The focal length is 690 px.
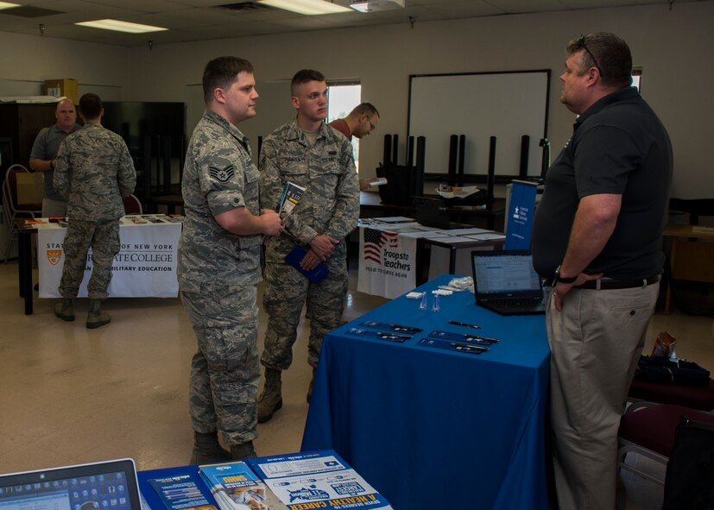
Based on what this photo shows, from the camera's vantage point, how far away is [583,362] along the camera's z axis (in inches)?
86.2

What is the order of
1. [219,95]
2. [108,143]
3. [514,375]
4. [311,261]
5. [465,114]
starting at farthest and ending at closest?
[465,114]
[108,143]
[311,261]
[219,95]
[514,375]

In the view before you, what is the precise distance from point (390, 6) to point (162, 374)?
388 centimetres

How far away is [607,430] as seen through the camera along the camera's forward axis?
2.21m

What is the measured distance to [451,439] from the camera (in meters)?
2.22

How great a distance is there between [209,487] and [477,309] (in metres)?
1.81

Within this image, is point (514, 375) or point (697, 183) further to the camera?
point (697, 183)

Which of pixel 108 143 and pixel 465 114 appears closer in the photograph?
pixel 108 143

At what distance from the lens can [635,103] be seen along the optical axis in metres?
2.18

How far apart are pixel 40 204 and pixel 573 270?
6611 millimetres

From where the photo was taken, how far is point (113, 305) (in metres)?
5.84

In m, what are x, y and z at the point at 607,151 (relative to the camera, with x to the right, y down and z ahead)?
(0.75, -0.31, 2.05)

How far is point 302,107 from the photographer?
330cm

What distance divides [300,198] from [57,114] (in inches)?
166

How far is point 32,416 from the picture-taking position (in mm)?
3562

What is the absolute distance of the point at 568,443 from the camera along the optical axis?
2244 mm

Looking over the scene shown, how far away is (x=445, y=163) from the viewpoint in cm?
808

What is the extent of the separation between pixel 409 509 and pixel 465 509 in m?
0.20

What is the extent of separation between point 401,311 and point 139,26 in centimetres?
705

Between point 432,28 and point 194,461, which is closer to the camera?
point 194,461

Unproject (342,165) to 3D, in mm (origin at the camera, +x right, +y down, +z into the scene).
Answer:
(-72, -443, 3404)

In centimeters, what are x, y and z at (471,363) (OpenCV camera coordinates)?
(36, 34, 217)

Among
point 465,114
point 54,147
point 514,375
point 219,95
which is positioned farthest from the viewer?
point 465,114
